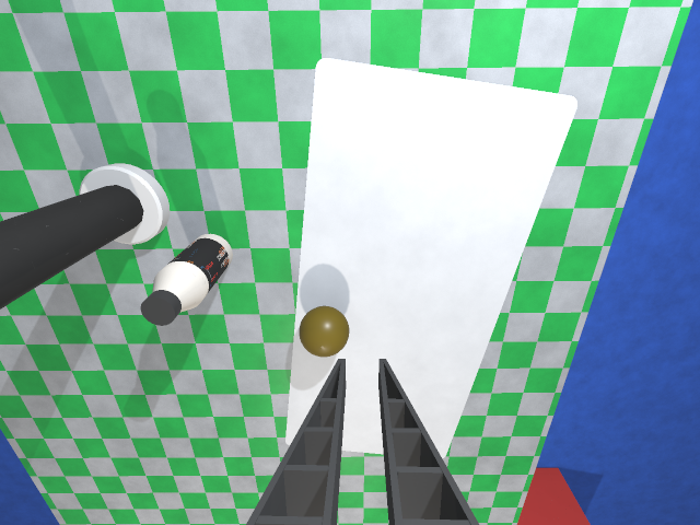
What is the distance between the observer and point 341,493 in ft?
2.063

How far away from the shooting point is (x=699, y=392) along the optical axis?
1.345 metres

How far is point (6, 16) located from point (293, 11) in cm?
27.3

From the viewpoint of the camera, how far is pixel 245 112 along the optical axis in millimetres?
359

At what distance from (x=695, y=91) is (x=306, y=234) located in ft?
3.780

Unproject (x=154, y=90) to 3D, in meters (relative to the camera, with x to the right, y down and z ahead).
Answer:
(-0.200, -0.176, 0.351)

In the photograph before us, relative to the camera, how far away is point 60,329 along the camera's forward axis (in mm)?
476

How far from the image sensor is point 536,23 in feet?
1.071

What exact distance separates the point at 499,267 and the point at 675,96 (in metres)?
0.933

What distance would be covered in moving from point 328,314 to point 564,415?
1.445 m

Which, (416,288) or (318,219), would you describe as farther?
(416,288)

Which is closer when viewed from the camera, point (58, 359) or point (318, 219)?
point (318, 219)

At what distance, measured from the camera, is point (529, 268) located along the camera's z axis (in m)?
0.435

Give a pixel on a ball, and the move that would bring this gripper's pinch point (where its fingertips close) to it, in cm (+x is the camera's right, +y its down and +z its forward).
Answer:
(324,331), offset (-3.5, 3.9, 27.1)

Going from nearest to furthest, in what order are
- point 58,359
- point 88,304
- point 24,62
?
point 24,62 → point 88,304 → point 58,359

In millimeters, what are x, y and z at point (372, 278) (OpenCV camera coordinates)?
(29, 20, 441)

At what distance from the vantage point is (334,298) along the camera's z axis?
454mm

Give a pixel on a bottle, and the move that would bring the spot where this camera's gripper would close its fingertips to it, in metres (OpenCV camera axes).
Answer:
(187, 279), offset (-0.160, -0.027, 0.194)

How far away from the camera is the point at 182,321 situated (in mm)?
470
